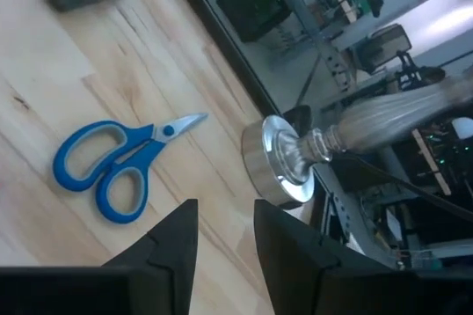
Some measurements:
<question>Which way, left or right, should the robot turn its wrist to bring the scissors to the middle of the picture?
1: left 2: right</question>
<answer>1: left</answer>
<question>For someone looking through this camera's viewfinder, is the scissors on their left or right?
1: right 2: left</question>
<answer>2: left</answer>
